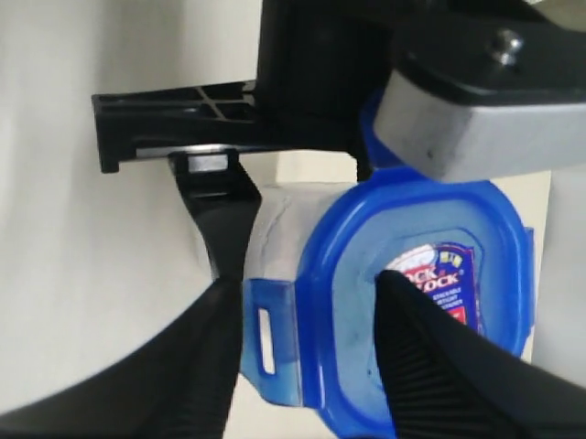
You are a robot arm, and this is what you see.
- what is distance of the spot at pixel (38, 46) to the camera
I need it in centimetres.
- The camera is 20.5 cm from the spot at pixel (38, 46).
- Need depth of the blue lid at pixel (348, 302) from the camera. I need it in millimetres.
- 126 mm from the camera.
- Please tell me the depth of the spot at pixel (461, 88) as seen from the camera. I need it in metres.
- The camera is 0.086 m from the spot at pixel (461, 88).
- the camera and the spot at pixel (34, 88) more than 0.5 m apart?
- nope
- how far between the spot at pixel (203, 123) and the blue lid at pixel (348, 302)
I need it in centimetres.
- I get 7.0 cm.
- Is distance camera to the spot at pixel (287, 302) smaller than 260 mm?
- yep
